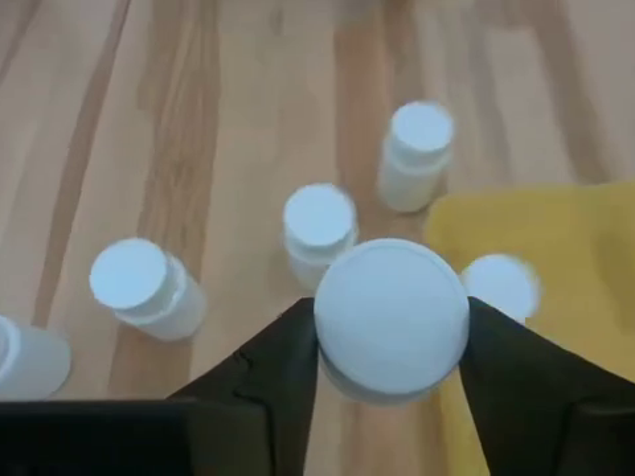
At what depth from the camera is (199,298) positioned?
254mm

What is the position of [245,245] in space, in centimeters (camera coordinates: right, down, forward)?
(-4.7, 0.5, 28.8)

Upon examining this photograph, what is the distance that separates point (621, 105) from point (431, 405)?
28.3cm

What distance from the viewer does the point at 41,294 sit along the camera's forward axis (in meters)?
0.279

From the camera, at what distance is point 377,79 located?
344mm

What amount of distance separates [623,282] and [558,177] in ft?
0.277

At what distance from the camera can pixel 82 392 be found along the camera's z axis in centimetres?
25.4

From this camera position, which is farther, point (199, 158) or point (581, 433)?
point (199, 158)

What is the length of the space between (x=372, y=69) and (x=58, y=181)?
9.80 inches

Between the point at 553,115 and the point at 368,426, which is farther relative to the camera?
the point at 553,115

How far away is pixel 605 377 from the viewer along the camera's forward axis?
62 millimetres

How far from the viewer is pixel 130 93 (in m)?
0.345

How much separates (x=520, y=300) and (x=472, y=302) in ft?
0.366

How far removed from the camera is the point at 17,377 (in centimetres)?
22.1

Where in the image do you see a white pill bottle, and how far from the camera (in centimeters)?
[392,317], 9.5 centimeters

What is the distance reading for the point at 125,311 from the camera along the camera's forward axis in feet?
0.676

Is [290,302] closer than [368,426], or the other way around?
[368,426]

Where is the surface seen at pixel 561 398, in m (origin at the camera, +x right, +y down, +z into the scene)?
(0.035, 0.023, 0.058)
